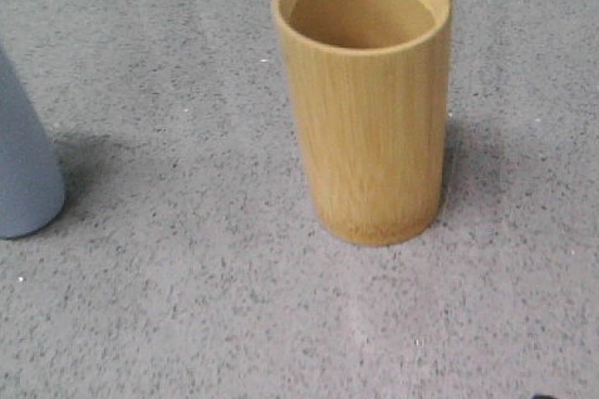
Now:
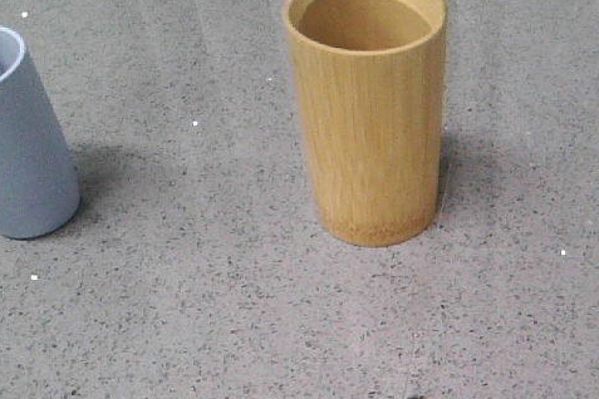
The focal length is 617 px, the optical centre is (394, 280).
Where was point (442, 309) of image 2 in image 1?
[446, 314]
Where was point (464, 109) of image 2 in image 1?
[469, 94]
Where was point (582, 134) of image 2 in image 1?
[593, 121]
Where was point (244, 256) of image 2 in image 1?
[238, 257]
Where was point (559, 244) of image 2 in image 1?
[569, 243]
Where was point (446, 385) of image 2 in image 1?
[449, 397]
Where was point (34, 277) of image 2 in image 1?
[20, 280]
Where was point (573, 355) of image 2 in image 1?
[582, 364]
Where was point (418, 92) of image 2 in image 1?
[421, 88]
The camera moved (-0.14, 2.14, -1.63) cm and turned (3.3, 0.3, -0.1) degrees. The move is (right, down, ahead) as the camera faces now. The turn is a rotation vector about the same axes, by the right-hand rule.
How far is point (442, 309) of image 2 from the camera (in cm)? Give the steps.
Match in image 1: (446, 314)
Lens distortion: small
With the camera's turn undone = (446, 314) rotated by (-3.3, -0.3, 0.1) degrees = (443, 350)
Shift in y = 350 - 309 = 41 px
Pixels from centre = 350 - 280 = 70 px
Depth = (focal length × move down - pixels from centre × move ahead) / shift = (617 × 2.14 - 70 × (-1.63)) / 41 = (1320.38 - (-114.1)) / 41 = 1434.48 / 41 = 35.0 cm
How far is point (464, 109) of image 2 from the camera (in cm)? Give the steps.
Match in image 1: (469, 94)
Lens distortion: small
With the camera's turn undone = (469, 94) rotated by (-3.3, -0.3, 0.1) degrees = (465, 132)
Shift in y = 132 - 109 = 23 px
Pixels from centre = 132 - 280 = -148 px
Depth = (focal length × move down - pixels from centre × move ahead) / shift = (617 × 2.14 - (-148) × (-1.63)) / 23 = (1320.38 - 241.24) / 23 = 1079.14 / 23 = 46.9 cm
